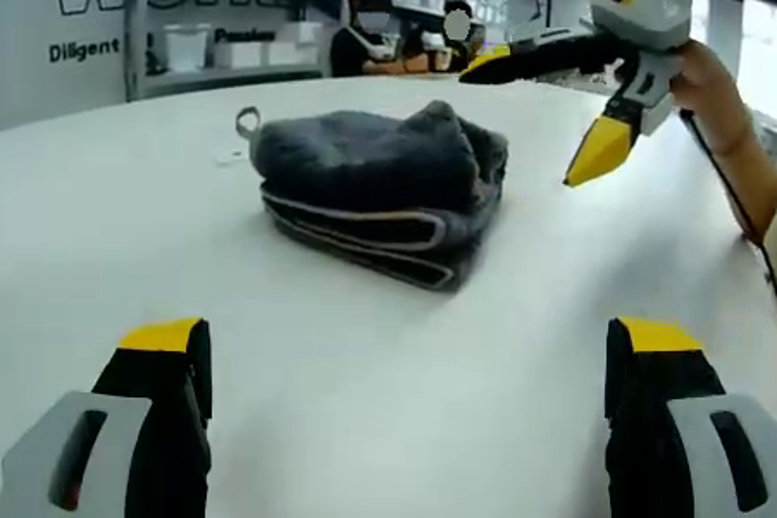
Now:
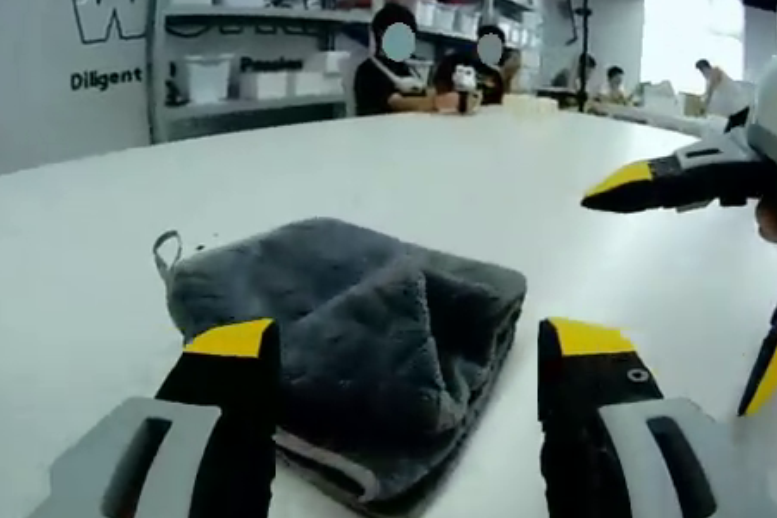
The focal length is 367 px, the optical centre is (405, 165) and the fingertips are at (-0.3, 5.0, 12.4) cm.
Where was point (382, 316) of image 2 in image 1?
[429, 124]
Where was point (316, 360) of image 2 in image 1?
[392, 153]
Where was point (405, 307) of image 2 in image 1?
[444, 116]
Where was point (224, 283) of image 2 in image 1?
[301, 137]
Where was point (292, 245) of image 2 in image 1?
[339, 121]
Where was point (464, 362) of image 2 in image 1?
[479, 169]
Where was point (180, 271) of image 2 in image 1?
[265, 127]
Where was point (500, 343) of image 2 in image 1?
[498, 177]
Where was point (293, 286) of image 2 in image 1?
[349, 139]
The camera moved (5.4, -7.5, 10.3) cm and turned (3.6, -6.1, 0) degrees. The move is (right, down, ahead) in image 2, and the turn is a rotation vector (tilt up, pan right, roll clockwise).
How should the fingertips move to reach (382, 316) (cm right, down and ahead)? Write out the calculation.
Match in image 1: (429, 124)
Lens distortion: small
Without the rotation = (429, 124) rotated by (-3.6, 6.1, 0) degrees = (468, 147)
Disparity in y = 147 − 316 = -169 px
Pixels from centre = 147 − 165 = -18 px
Depth = (focal length × move down − pixels from centre × move ahead) ÷ disparity = (367 × (-7.5) − (-18) × 10.3) ÷ (-169) = (-2752.5 − (-185.4)) ÷ (-169) = -2567.1 ÷ (-169) = 15.2 cm
Right of the camera ≈ -1.0 cm
Down from the camera ≈ 6.7 cm
Offset = (right, down, depth) − fingertips = (-1.0, 6.7, 15.2) − (-0.3, 5.0, 12.4) = (-0.7, 1.7, 2.8) cm
Would the fingertips close on that exact spot? no
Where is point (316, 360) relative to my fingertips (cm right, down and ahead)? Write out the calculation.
Match in image 1: (392, 153)
Lens distortion: too large to triangulate
Depth ≈ 13.5 cm
Right of the camera ≈ -3.8 cm
Down from the camera ≈ 8.2 cm
Offset = (right, down, depth) − fingertips = (-3.8, 8.2, 13.5) − (-0.3, 5.0, 12.4) = (-3.5, 3.2, 1.1) cm
Would the fingertips close on that exact spot? no
